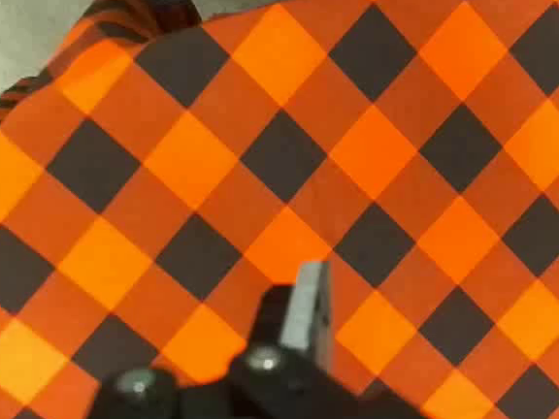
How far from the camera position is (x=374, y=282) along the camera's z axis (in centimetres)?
44.4

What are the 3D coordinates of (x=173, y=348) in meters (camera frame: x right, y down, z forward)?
(-0.064, 0.086, 0.456)

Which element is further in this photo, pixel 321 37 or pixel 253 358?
pixel 321 37

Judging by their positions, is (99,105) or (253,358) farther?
(99,105)

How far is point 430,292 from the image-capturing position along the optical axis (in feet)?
1.463

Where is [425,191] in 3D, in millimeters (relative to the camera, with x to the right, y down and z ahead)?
(89, -11, 429)

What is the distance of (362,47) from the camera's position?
407mm

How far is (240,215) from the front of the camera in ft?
1.422

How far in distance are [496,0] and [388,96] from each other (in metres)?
0.084

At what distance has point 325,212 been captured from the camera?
0.432 metres

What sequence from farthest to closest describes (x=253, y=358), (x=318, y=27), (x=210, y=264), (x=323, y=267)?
1. (x=210, y=264)
2. (x=318, y=27)
3. (x=323, y=267)
4. (x=253, y=358)

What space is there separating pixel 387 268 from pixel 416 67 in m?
0.125

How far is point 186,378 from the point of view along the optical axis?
461 millimetres

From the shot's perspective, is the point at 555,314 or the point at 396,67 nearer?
the point at 396,67

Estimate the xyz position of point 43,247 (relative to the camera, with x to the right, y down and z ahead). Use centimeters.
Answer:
(-13.4, 2.2, 43.9)

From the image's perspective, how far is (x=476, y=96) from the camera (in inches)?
16.28

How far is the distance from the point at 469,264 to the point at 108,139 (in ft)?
0.750

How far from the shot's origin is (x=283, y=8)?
404 mm

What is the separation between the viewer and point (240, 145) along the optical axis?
422mm

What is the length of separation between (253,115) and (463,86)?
0.408 ft

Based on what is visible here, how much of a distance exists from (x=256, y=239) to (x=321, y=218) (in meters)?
0.041

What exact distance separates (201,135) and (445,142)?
144mm

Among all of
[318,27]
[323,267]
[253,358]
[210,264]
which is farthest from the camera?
[210,264]
